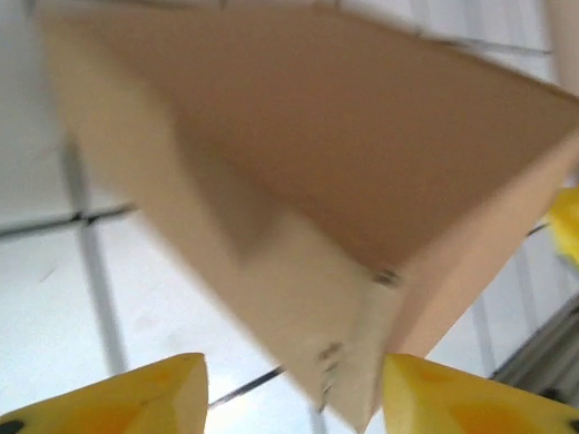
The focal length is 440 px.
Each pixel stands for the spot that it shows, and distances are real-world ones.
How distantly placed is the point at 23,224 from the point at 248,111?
10.9cm

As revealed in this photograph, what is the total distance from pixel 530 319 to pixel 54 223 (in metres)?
0.446

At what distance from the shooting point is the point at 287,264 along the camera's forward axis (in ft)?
0.326

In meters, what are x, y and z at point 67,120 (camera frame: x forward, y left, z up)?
(0.177, 0.090, 0.039)

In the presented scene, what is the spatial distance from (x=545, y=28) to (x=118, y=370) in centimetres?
62.5

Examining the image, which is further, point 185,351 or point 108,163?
point 185,351

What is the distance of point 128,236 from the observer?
0.638 ft

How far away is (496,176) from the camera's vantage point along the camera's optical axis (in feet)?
0.391

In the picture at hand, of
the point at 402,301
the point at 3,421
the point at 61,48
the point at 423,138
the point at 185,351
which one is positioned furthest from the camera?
the point at 185,351

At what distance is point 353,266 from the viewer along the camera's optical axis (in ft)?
0.276

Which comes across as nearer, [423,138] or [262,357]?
[423,138]

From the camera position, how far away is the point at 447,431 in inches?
2.43

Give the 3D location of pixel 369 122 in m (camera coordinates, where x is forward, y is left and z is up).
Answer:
(0.128, -0.023, 0.027)

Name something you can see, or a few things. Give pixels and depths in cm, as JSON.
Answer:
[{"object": "box", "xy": [355, 145], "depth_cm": 11.7}]

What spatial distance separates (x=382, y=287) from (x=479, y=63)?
15.3 cm

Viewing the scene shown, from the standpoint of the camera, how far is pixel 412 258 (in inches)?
3.43

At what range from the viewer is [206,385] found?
9.4 centimetres

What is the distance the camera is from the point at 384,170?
11.0 cm
